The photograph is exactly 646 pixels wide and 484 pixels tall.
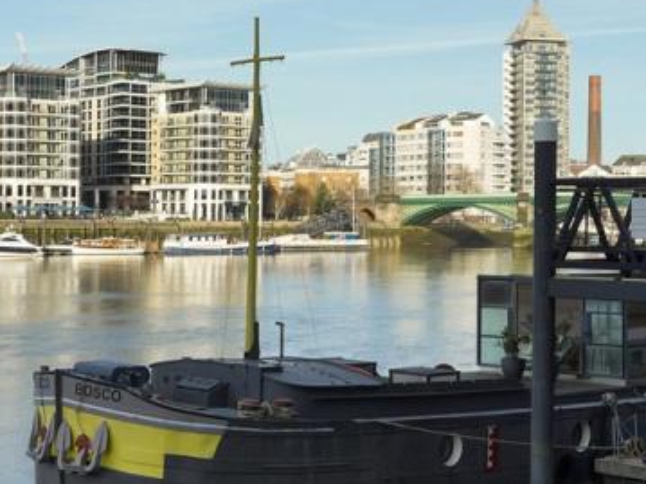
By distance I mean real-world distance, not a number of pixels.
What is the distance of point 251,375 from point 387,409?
87.7 inches

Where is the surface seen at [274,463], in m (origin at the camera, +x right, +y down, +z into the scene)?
(-0.74, 3.31, 20.52)

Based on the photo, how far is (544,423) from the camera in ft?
69.4

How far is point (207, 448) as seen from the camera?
20.0m

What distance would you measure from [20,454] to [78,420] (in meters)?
15.5

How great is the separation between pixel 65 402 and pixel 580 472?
9.92 metres

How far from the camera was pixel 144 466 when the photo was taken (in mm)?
20342

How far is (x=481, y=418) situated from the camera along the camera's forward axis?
23638 millimetres

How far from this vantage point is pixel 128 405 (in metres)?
20.4

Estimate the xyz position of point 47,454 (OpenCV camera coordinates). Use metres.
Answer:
(-4.34, 3.35, 21.35)

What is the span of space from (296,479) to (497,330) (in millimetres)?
9393

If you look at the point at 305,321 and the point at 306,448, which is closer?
the point at 306,448

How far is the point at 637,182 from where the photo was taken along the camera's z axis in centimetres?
2089

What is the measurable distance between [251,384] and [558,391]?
678 cm

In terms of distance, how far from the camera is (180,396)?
21.5 m

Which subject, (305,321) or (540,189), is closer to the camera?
(540,189)

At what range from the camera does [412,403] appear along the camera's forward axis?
22.3 metres

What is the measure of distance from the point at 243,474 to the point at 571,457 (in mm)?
7723

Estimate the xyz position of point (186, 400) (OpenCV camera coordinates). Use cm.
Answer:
(-215, 248, 2133)

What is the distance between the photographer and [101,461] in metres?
20.7
